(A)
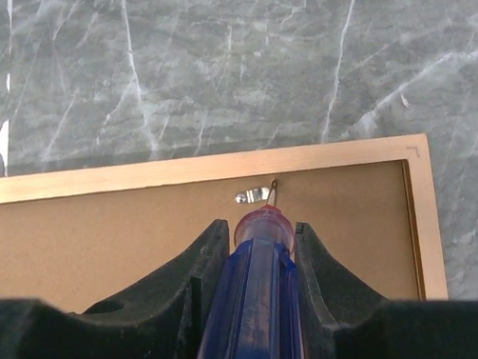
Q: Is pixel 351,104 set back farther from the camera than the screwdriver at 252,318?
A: yes
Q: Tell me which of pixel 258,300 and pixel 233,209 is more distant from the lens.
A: pixel 233,209
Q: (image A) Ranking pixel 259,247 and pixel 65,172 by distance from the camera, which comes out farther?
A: pixel 65,172
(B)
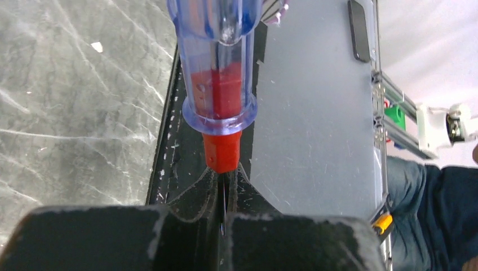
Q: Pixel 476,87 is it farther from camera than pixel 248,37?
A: yes
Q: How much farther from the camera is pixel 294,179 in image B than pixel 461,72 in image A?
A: 0.096m
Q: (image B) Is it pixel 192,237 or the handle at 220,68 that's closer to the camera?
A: pixel 192,237
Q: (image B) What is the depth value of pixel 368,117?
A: 0.572m
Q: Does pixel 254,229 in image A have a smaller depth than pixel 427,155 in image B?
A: yes
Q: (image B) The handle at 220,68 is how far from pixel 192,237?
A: 0.045m
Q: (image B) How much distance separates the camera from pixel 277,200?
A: 0.341m
